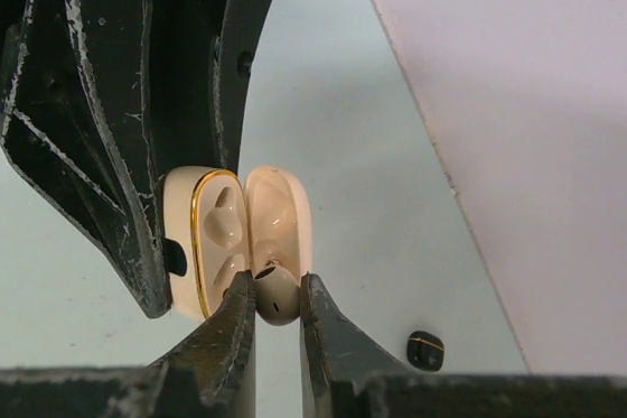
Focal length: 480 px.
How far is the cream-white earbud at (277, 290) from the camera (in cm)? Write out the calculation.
True size ≈ 1.9 cm
Endpoints: (277, 262), (277, 325)
Size in the image = 325 - 262 = 63 px
Depth = focal length * true size / size in the image = 480 * 1.9 / 63 = 14.5 cm
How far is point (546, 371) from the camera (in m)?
0.711
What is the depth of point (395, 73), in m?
0.691
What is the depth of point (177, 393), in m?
0.042
